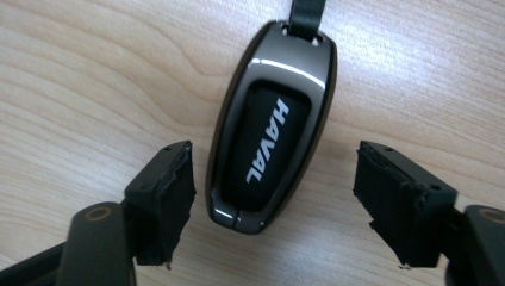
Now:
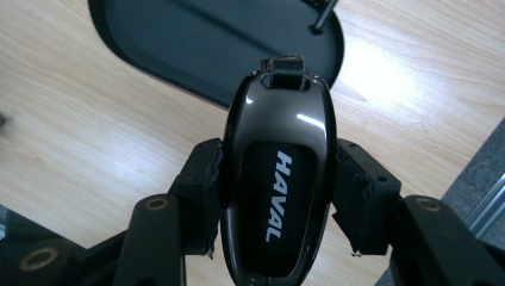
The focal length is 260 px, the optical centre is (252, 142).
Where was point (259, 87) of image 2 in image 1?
moved
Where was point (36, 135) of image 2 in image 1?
out of view
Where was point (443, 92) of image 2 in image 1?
out of view
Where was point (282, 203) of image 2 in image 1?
moved
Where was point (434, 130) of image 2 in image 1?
out of view
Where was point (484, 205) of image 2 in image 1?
out of view
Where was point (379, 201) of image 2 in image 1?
on the gripper
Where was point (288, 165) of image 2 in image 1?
moved
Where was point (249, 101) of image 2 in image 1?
moved
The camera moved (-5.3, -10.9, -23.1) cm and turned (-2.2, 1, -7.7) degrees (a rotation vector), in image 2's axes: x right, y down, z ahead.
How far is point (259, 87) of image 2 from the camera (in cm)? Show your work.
Same point in image 1: it moved, so can't triangulate
Depth ~ 8.6 cm
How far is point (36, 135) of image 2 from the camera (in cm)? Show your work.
Same point in image 1: out of view, so can't triangulate
Depth ~ 36.1 cm
